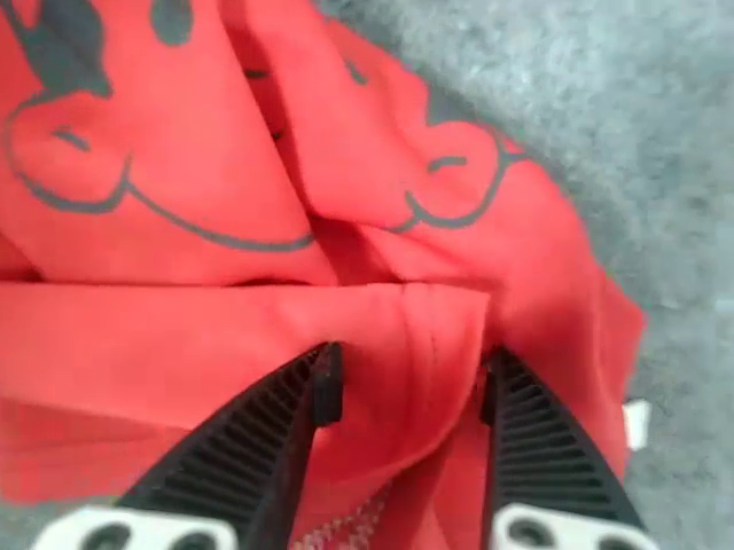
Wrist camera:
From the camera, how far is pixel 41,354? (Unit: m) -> 0.134 meters
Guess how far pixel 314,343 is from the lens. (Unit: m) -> 0.138 meters
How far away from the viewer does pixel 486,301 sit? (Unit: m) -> 0.131 meters
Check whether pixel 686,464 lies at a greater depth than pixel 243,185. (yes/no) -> Yes
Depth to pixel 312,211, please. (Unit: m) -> 0.134 meters
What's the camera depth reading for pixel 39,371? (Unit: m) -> 0.134 meters
